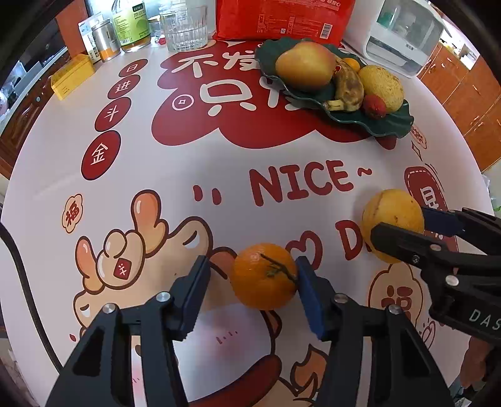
Prompt: Quick check: width of the round yellow-orange fruit seen at (263, 277)?
A. 2.6 inches B. 1.4 inches C. 0.8 inches D. 0.4 inches
Response: B

Prompt: How far are the round yellow-orange fruit seen at (263, 277) and the dark green plate seen at (397, 123) from each other?
A. 9.9 inches B. 4.2 inches C. 6.5 inches D. 15.1 inches
Response: A

Prompt: Give the depth of the dark green plate relative to the camera.
A. 6.9 inches B. 4.2 inches
Response: A

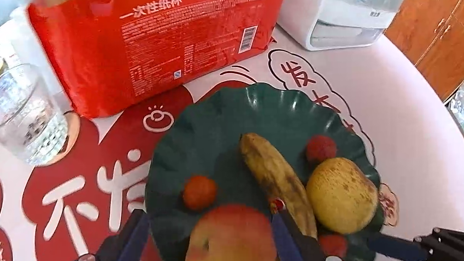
Prompt: Quick check: width of the tomato seen at (201, 189)?
A. 1.1 inches B. 1.9 inches
Response: A

Prompt: How far are the white appliance seen at (347, 8) and the tomato seen at (201, 189) from each other?
A. 12.2 inches B. 7.1 inches
Response: A

Prompt: Give the depth of the tomato seen at (201, 189) relative to the camera.
A. 4.4 inches B. 7.7 inches
Response: B

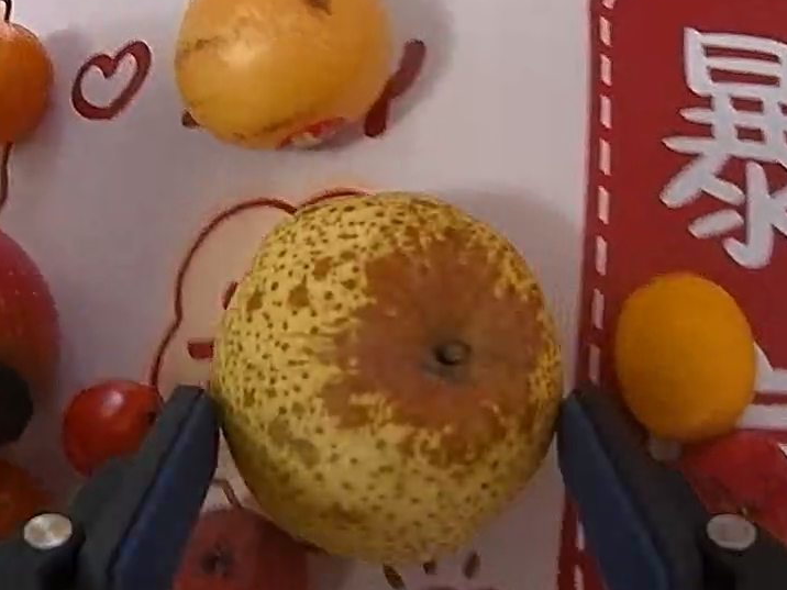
Prompt: Quick check: width of the yellow fruit seen at (387, 366)?
A. 1.3 inches B. 0.7 inches C. 2.4 inches
Response: C

Prompt: Give the depth of the yellow fruit seen at (387, 366) relative to the camera.
A. 4.1 inches B. 8.6 inches C. 18.2 inches
Response: A

